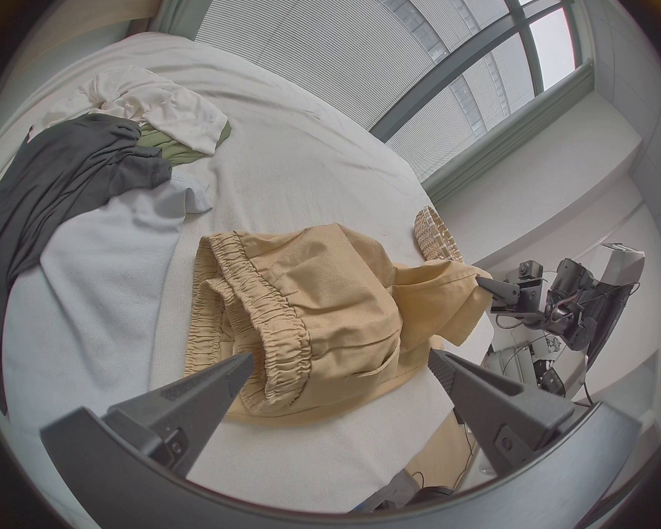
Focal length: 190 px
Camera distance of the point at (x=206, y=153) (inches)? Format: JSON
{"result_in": 9.2}
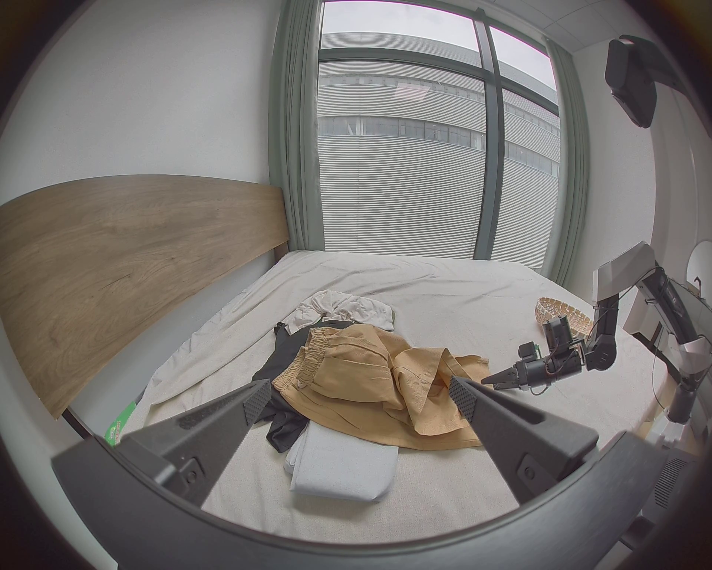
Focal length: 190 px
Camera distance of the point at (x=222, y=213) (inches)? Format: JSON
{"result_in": 25.8}
